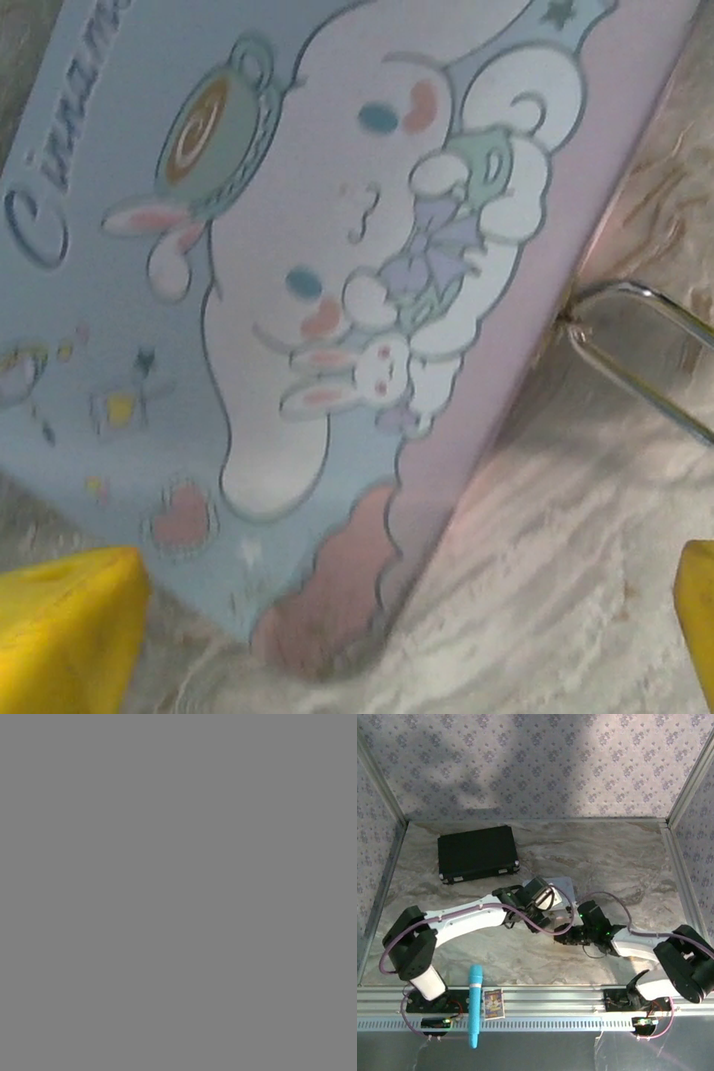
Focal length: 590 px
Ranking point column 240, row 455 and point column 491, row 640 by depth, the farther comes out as point column 491, row 640.
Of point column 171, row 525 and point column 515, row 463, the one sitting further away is point column 515, row 463.
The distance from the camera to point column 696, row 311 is one hundred fifty-six millimetres.
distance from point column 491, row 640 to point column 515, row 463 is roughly fifty-six millimetres
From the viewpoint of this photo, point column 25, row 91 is two hundred forty-one millimetres away.
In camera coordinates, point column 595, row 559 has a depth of one hundred sixty-six millimetres.
